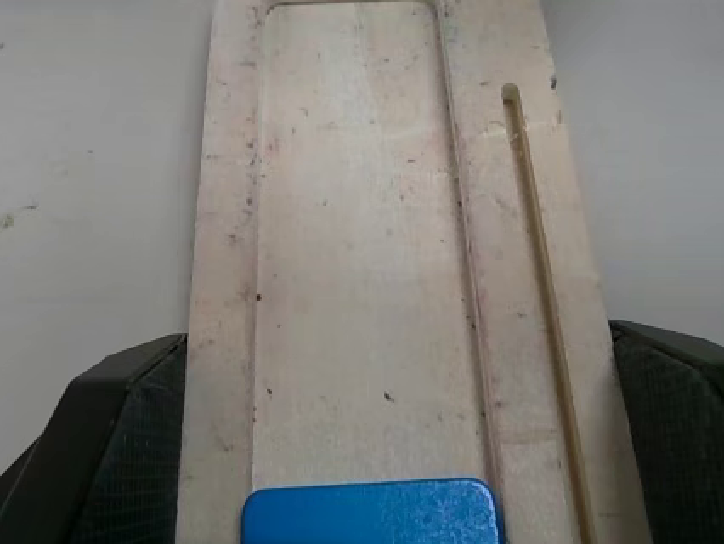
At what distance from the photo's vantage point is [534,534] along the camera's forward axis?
0.086 metres

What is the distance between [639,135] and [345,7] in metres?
0.060

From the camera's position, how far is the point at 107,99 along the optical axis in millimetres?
128

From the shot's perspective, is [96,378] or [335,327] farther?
[335,327]

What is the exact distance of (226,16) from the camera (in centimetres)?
12.9

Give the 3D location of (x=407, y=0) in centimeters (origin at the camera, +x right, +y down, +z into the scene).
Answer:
(0.9, -5.2, 13.1)

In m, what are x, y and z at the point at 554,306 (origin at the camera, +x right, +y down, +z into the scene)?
(0.029, 0.005, 0.100)

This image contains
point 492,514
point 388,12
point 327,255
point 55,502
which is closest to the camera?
point 55,502

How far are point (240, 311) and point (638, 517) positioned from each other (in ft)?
0.204

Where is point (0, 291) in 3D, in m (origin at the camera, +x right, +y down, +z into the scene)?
(-0.062, 0.003, 0.113)

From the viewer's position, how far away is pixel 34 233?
0.117 m

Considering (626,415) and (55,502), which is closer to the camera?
(55,502)

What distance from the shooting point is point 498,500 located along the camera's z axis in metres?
0.089

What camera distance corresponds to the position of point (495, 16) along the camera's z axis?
0.127 metres

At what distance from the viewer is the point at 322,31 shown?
5.07 inches

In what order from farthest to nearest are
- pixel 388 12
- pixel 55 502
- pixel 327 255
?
pixel 388 12
pixel 327 255
pixel 55 502

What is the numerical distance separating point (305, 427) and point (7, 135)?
0.272ft

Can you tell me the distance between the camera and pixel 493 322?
100 millimetres

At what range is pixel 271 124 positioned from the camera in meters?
0.119

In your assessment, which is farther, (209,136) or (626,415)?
(209,136)

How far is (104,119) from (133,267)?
0.032m

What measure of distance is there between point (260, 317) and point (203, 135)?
1.41 inches
